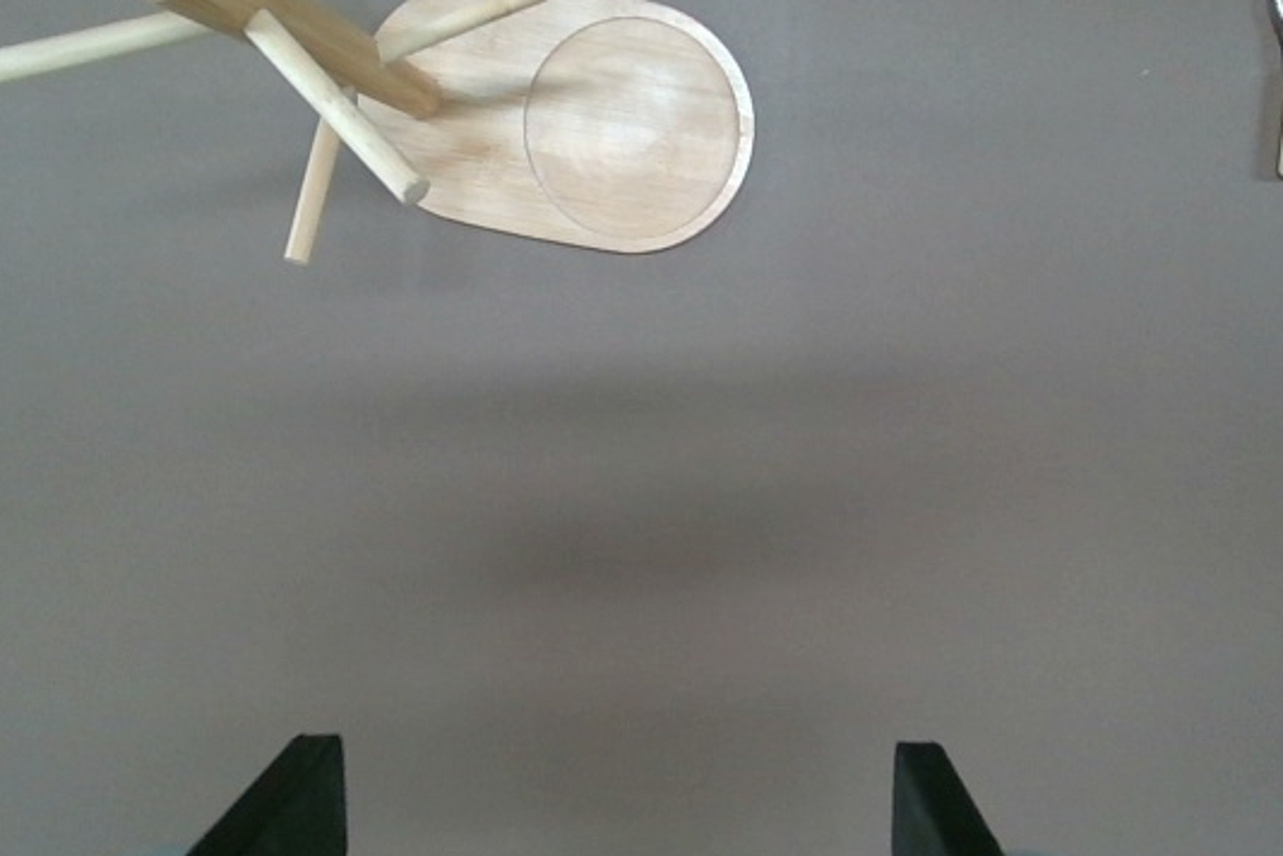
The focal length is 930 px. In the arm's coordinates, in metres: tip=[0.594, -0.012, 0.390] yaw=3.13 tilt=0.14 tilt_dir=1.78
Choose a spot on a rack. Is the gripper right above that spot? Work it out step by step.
Rack: pixel (604, 140)
Going straight down, the gripper lands at: (643, 358)
Gap right in the picture ≈ -0.017 m
Gap up in the picture ≈ 0.123 m
Picture right, in the arm's axes = (cos(yaw), sin(yaw)) = (cos(3.13), sin(3.13)) = (-1.000, 0.012)
Picture up, in the arm's axes = (-sin(yaw), cos(yaw)) = (-0.012, -1.000)
Move = gap right × picture right + gap up × picture up = -0.017 × (-1.000, 0.012) + 0.123 × (-0.012, -1.000) = (0.016, -0.123) m
Goal = tip + move = (0.594, -0.012) + (0.016, -0.123) = (0.610, -0.135) m
Length of the move = √(0.016² + (-0.123)²) = 0.124 m
Lined up (within 0.02 m)? 0.124 ≥ 0.02, so no
